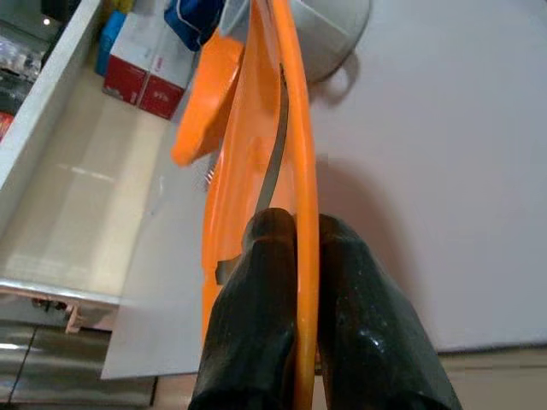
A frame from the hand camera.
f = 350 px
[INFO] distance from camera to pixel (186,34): 83 cm
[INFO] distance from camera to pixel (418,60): 17 cm
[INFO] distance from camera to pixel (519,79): 12 cm
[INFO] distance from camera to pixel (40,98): 65 cm
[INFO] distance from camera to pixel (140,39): 86 cm
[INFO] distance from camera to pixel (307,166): 7 cm
